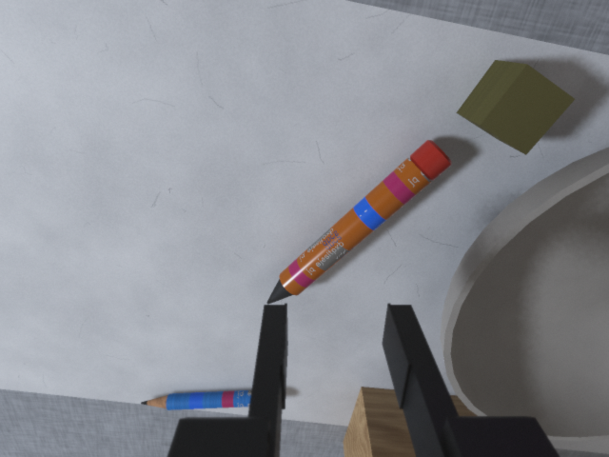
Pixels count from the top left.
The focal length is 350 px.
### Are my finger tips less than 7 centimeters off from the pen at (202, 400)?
no

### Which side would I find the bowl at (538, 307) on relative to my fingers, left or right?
It's right for the bowl at (538, 307).

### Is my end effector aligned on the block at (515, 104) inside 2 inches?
no

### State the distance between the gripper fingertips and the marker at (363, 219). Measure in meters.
0.061 meters, roughly.

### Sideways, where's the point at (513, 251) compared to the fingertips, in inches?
It's 3.6 inches right.

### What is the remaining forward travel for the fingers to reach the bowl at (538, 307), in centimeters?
Estimated 6.9 centimeters.

